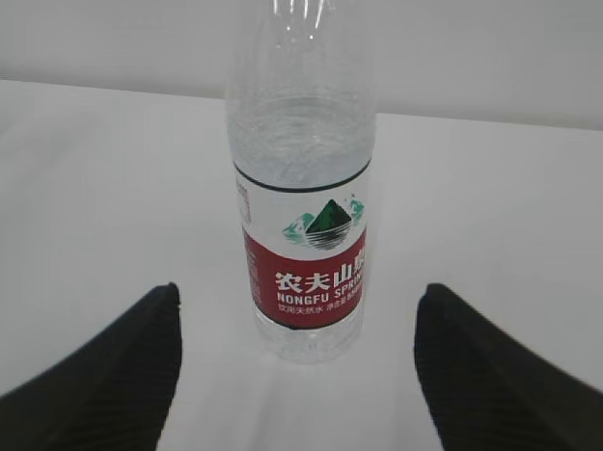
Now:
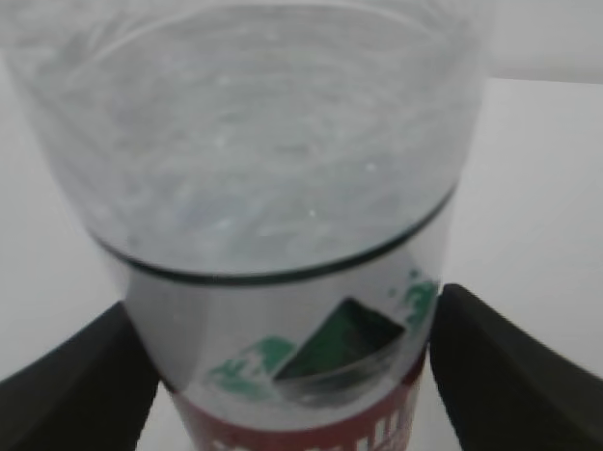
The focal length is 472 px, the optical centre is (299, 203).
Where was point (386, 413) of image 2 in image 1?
[346, 262]
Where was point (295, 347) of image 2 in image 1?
[314, 218]
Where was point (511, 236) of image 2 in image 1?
[432, 218]
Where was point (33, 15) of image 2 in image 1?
[94, 62]
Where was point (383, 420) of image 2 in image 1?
[345, 265]
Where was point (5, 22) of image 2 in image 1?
[70, 66]
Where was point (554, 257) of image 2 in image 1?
[456, 230]
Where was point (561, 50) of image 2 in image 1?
[479, 100]
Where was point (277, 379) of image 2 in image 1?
[306, 232]
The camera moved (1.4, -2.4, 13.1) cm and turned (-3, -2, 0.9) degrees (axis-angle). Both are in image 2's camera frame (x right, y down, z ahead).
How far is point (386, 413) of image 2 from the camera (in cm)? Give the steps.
In image 1: (346, 262)
Lens distortion: small
Without the rotation = (346, 262) rotated by (3, 2, -0.9) degrees = (363, 236)
Disparity in y = 236 - 413 = -177 px
Pixels from centre = 236 - 203 = 33 px
Depth = (focal length * move down - pixels from centre * move ahead) / disparity = (472 * (-2.4) - 33 * 13.1) / (-177) = (-1132.8 - 432.3) / (-177) = -1565.1 / (-177) = 8.8 cm
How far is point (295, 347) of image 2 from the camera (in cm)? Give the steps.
In image 1: (314, 218)
Lens distortion: small
Without the rotation = (314, 218) rotated by (3, 2, -0.9) degrees = (331, 193)
Disparity in y = 193 - 347 = -154 px
Pixels from centre = 193 - 203 = -10 px
Depth = (focal length * move down - pixels from centre * move ahead) / disparity = (472 * (-2.4) - (-10) * 13.1) / (-154) = (-1132.8 - (-131)) / (-154) = -1001.8 / (-154) = 6.5 cm
